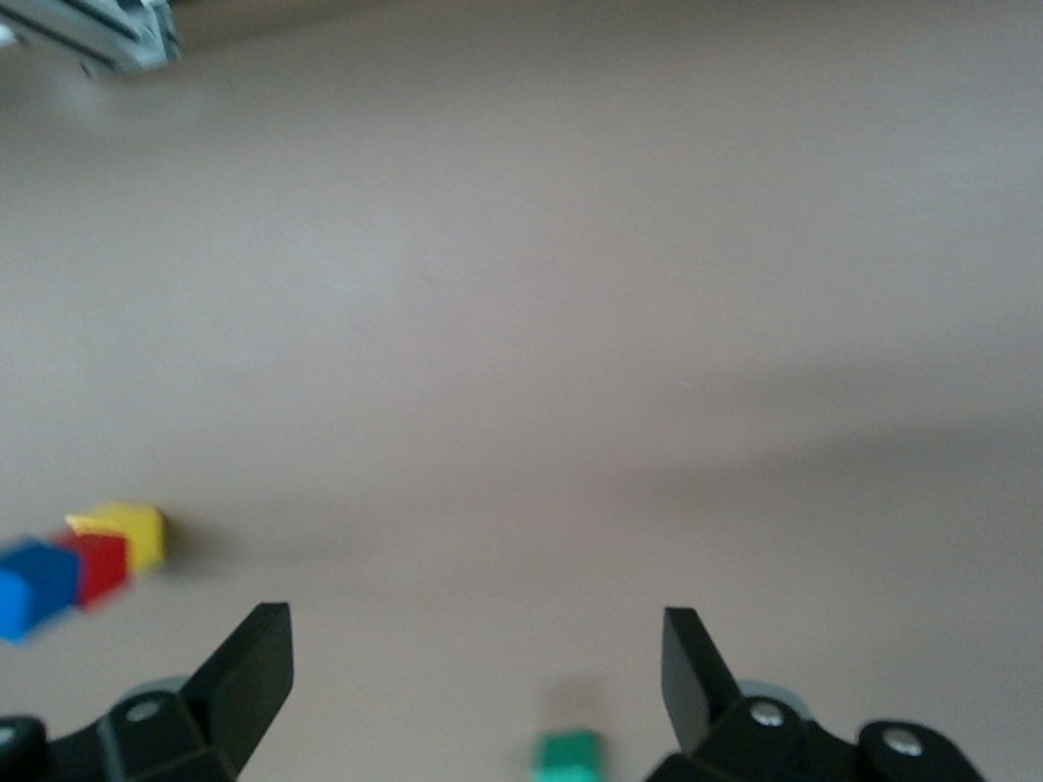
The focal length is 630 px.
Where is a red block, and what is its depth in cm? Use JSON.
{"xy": [103, 553], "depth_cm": 51.0}
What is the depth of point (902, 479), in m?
0.501
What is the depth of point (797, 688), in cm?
53.7
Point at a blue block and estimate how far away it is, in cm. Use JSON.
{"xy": [38, 571], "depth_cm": 45.8}
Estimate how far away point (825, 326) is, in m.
0.491
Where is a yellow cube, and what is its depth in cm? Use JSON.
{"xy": [139, 522], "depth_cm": 56.5}
